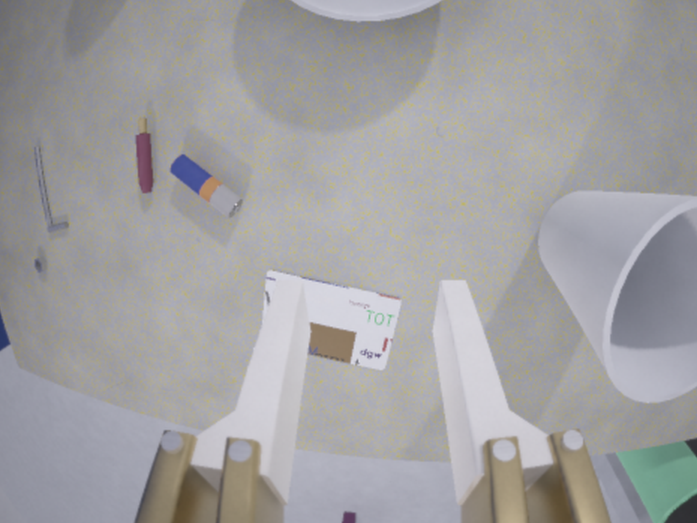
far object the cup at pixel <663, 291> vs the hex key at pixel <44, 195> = hex key
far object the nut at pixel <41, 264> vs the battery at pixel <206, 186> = nut
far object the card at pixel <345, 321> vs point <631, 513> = point <631, 513>
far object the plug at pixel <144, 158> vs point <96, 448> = point <96, 448>
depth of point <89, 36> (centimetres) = 20.2
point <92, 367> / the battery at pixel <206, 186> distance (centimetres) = 23.2
